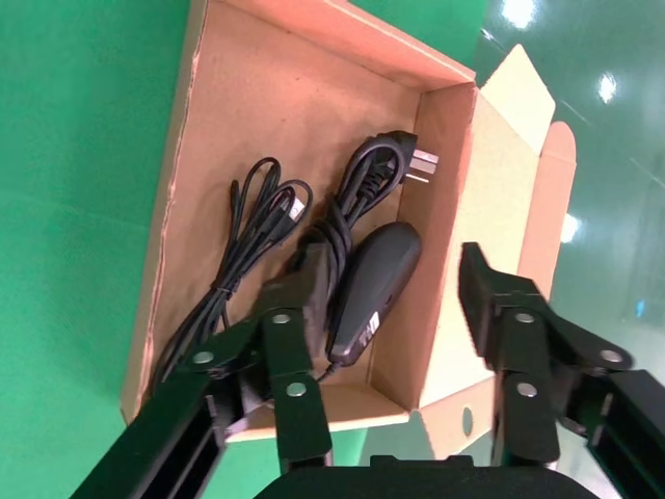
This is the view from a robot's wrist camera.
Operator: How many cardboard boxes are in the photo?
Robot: There is one cardboard box.
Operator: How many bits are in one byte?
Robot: Eight bits
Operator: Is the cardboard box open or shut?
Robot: Open
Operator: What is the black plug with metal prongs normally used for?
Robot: It is used to connect a device to a wall socket for electricity.
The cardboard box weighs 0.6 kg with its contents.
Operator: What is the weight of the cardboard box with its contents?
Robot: It weighs 0.6 kg.
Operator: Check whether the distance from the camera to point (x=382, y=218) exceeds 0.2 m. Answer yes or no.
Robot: yes
